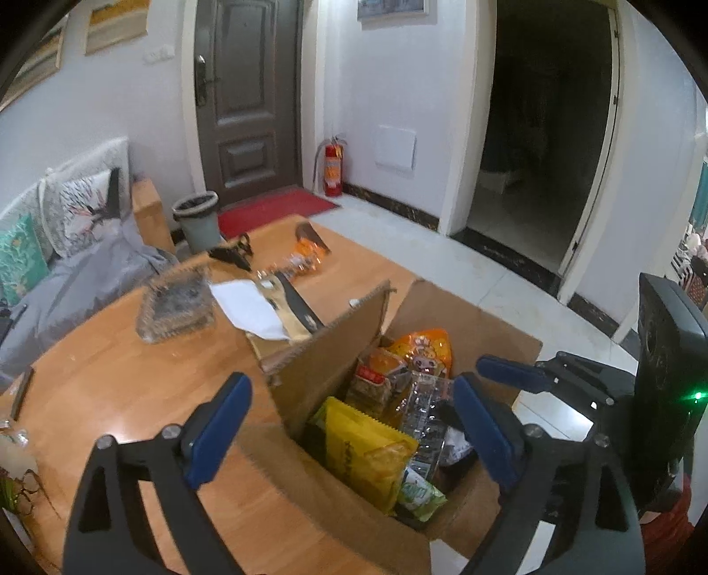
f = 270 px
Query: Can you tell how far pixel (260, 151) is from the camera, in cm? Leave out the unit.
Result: 183.4
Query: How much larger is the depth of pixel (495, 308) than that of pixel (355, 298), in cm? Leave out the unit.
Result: 68.6
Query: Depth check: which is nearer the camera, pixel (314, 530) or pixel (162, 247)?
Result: pixel (314, 530)
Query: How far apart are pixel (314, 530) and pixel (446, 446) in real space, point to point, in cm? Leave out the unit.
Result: 17.3
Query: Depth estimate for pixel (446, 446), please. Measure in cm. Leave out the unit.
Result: 20.7
